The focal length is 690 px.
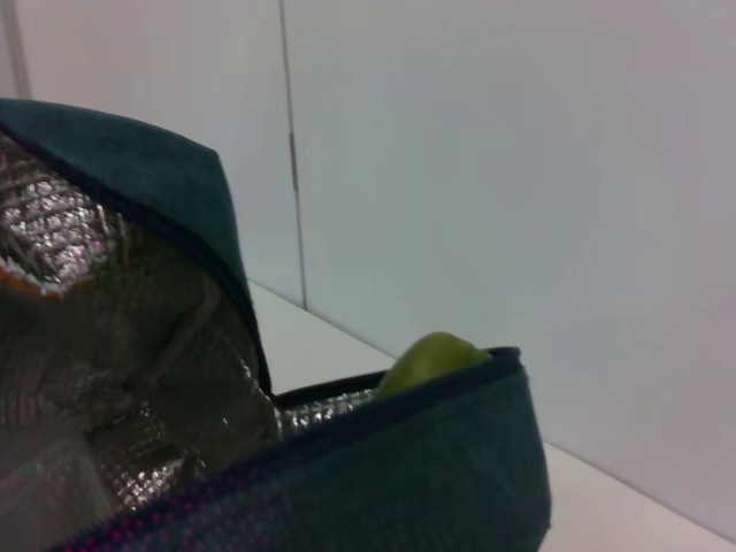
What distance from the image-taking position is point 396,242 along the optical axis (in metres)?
0.442

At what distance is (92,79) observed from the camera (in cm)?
75.1

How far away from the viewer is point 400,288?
17.93 inches

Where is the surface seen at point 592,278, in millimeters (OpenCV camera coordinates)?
(106, 0, 342)

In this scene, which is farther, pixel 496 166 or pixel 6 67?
pixel 6 67

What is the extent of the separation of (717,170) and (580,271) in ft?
0.276

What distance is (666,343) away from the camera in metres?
0.324

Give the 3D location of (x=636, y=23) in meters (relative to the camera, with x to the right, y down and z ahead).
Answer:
(0.105, -0.103, 0.284)

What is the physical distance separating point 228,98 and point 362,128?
15.7cm

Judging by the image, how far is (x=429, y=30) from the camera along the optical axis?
1.196 feet

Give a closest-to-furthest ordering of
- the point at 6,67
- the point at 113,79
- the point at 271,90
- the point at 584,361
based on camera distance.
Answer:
the point at 584,361 < the point at 271,90 < the point at 113,79 < the point at 6,67

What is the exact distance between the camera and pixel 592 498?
0.372m

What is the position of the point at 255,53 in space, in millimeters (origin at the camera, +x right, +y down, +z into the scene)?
(-84, -157, 489)

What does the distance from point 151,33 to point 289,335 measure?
29.1 cm

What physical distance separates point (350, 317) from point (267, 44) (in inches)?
7.87

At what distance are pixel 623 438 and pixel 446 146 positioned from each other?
7.10 inches

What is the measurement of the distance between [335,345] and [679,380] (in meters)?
0.261

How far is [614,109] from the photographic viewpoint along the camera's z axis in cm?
30.3

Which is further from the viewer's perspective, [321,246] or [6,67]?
[6,67]

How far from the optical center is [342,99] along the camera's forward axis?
434 millimetres

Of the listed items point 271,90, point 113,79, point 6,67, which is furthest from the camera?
point 6,67

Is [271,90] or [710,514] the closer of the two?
[710,514]

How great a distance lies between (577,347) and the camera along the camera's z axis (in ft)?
1.195
